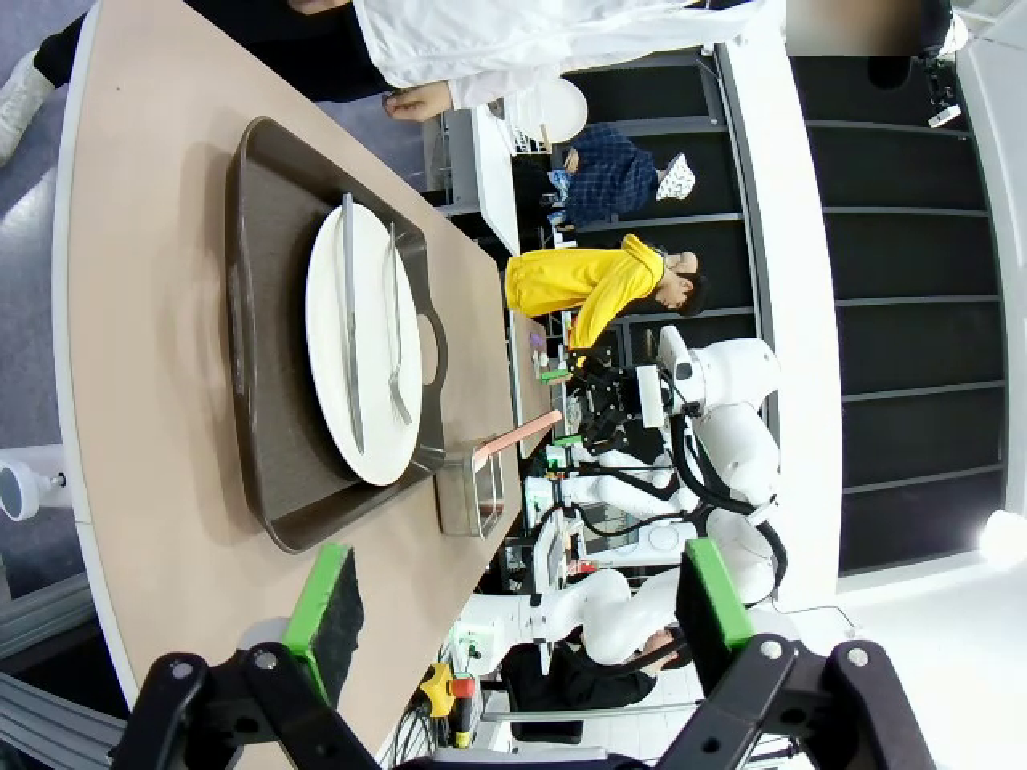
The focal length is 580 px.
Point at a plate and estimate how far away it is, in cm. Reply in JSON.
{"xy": [361, 344], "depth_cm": 51.4}
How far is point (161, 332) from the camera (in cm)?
27.3
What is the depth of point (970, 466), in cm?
393.8
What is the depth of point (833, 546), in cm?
422.0
